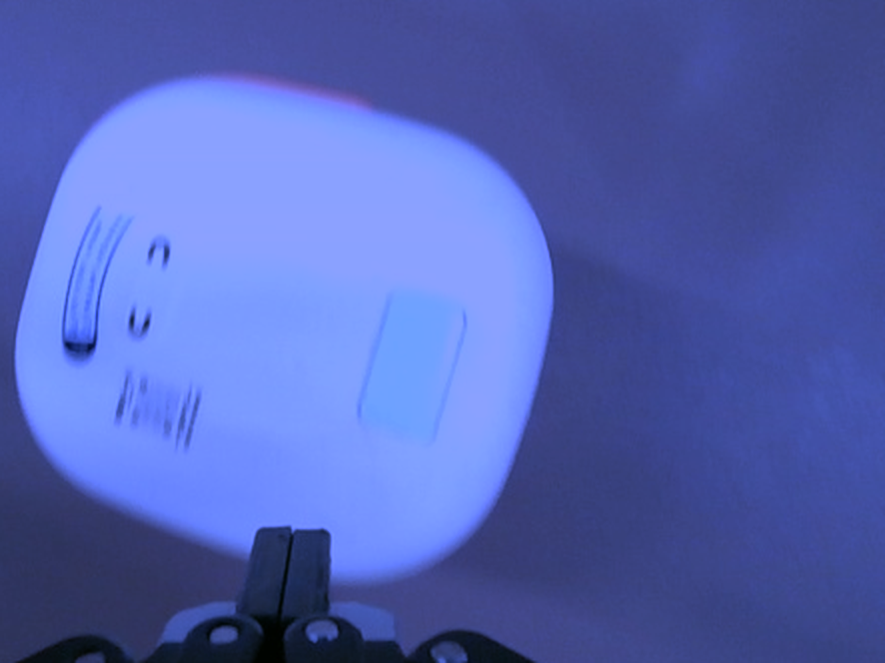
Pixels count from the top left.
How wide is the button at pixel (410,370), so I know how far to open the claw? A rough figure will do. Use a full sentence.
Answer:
The button at pixel (410,370) is roughly 3cm across.
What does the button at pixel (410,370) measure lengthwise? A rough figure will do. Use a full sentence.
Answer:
The longest visible dimension of the button at pixel (410,370) is 5cm.
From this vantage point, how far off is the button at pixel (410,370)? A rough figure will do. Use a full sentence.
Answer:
The distance between the lens and the button at pixel (410,370) is 26cm.
